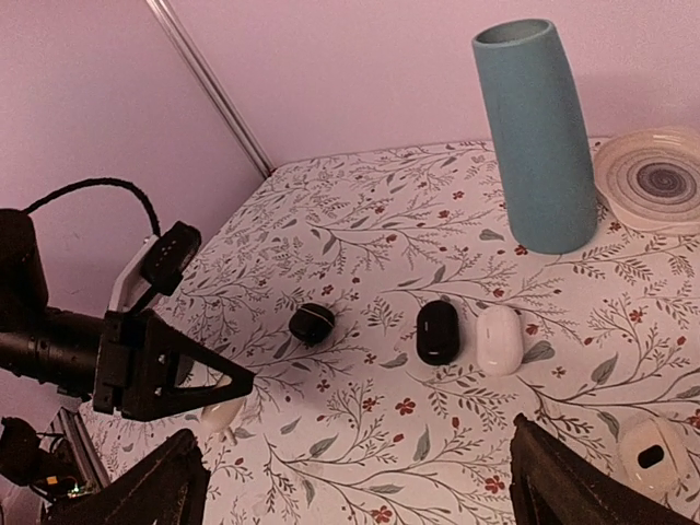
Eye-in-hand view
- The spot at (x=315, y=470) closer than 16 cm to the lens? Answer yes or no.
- No
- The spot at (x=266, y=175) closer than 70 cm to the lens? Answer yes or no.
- No
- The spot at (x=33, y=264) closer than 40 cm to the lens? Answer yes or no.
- Yes
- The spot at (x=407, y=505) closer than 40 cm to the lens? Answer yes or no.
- Yes
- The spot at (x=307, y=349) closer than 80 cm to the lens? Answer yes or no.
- Yes
